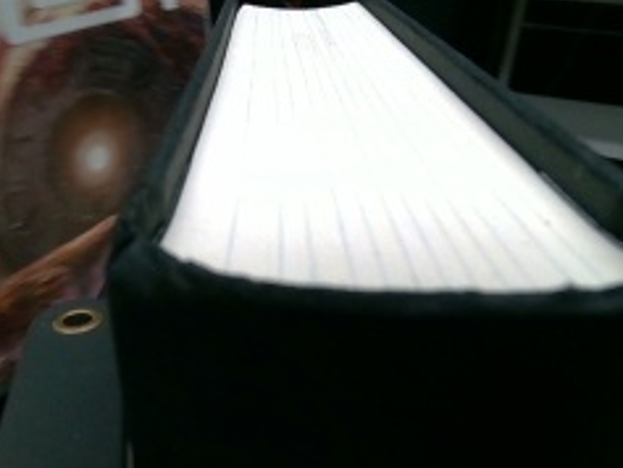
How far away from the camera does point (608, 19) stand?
5.299 feet

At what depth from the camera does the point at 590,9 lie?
1.62 metres

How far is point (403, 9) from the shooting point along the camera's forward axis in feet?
4.98

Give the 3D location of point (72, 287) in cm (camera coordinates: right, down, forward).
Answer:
(-9.5, 2.1, 22.0)

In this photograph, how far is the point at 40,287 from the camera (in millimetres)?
207

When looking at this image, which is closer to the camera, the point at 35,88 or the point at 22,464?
the point at 22,464

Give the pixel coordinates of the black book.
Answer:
(395, 290)

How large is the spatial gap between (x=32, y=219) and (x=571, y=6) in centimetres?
177.2

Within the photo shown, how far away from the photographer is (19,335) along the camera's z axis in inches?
8.00

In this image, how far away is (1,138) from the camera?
17.9cm

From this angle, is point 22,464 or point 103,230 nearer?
point 22,464

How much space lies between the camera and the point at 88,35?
0.657ft

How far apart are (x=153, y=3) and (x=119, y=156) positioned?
63 mm

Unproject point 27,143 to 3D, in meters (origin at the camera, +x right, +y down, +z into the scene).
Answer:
(-0.098, -0.031, 0.189)

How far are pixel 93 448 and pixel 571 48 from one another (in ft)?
6.17

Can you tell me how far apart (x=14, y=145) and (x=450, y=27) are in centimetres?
142.0

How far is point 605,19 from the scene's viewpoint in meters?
1.62
